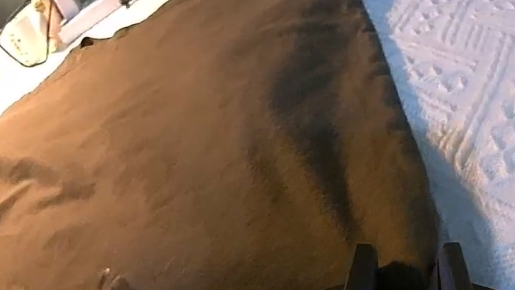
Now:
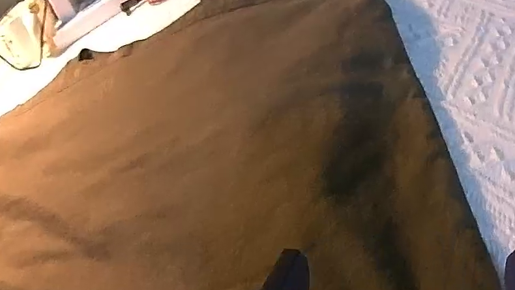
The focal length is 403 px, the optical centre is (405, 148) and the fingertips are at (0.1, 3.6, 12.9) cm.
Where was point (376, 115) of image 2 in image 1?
[327, 46]
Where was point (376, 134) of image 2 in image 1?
[326, 60]
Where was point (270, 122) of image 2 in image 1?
[237, 62]
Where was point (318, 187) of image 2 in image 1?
[267, 104]
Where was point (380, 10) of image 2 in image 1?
out of view
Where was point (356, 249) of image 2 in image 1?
[291, 149]
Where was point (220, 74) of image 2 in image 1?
[200, 35]
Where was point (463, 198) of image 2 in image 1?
[398, 105]
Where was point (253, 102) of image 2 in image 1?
[225, 50]
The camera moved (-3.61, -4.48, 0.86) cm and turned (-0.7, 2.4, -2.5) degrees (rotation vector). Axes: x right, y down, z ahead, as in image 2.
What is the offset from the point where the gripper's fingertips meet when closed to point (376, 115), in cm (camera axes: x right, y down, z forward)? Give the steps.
Same point in image 1: (327, 46)
Lens distortion: small
Corrected for the turn = (327, 46) rotated by (0.7, -2.4, 2.5) degrees = (314, 36)
Disparity in y = 36 - 115 = -79 px
Pixels from centre = 36 - 148 = -112 px
Depth = (focal length · move down - pixels from centre · move ahead) / disparity = (403 · (-4.48) - (-112) · 0.86) / (-79) = (-1805.44 - (-96.32)) / (-79) = -1709.12 / (-79) = 21.6 cm
Right of the camera = (x - centre x) · depth / focal length = (376 - 405) · 21.6 / 403 = -1.6 cm
Down from the camera = (y - centre y) · depth / focal length = (115 - 148) · 21.6 / 403 = -1.8 cm
From the fingertips = (right, down, depth) - fingertips = (-1.6, -1.8, 21.6) - (0.1, 3.6, 12.9) = (-1.7, -5.4, 8.7) cm
If I closed now, would that point be between the fingertips? no
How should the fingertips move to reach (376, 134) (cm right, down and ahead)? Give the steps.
Same point in image 1: (326, 60)
Lens distortion: small
Corrected for the turn = (326, 60) rotated by (0.7, -2.4, 2.5) degrees = (312, 50)
Disparity in y = 50 - 134 = -84 px
Pixels from centre = 50 - 148 = -98 px
Depth = (focal length · move down - pixels from centre · move ahead) / disparity = (403 · (-4.48) - (-98) · 0.86) / (-84) = (-1805.44 - (-84.28)) / (-84) = -1721.16 / (-84) = 20.5 cm
Right of the camera = (x - centre x) · depth / focal length = (376 - 405) · 20.5 / 403 = -1.5 cm
Down from the camera = (y - centre y) · depth / focal length = (134 - 148) · 20.5 / 403 = -0.7 cm
From the fingertips = (right, down, depth) - fingertips = (-1.5, -0.7, 20.5) - (0.1, 3.6, 12.9) = (-1.6, -4.3, 7.6) cm
If I closed now, would that point be between the fingertips? no
